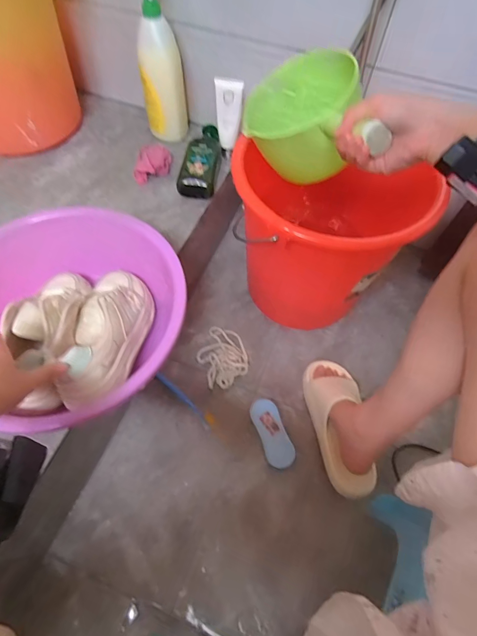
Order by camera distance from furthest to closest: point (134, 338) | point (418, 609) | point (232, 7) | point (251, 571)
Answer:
point (232, 7) → point (251, 571) → point (134, 338) → point (418, 609)

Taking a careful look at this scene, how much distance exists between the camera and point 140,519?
2.073ft

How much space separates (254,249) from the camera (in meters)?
0.609

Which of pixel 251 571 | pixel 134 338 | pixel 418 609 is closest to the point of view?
pixel 418 609

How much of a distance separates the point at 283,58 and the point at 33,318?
2.207 ft

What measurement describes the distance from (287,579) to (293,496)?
12.6cm

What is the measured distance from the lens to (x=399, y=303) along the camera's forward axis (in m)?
0.861

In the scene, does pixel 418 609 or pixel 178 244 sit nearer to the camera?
pixel 418 609

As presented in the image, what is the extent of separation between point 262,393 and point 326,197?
452 mm

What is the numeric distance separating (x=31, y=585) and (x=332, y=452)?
21.59 inches

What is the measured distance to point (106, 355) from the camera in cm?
46.2

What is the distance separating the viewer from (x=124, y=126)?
870mm

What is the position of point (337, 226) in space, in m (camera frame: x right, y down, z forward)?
(0.236, -0.218, 0.838)

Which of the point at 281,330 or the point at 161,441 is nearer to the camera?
the point at 161,441

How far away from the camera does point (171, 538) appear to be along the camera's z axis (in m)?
0.618

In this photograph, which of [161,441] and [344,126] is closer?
[344,126]

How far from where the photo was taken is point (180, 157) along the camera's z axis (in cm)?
83.3

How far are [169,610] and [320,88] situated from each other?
33.86 inches

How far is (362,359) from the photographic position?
0.800m

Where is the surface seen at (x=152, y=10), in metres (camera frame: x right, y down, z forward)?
(-0.160, -0.569, 0.653)

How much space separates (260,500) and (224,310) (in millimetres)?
408

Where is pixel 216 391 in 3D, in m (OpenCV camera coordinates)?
(-0.048, 0.156, 0.748)

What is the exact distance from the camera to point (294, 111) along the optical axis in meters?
0.589
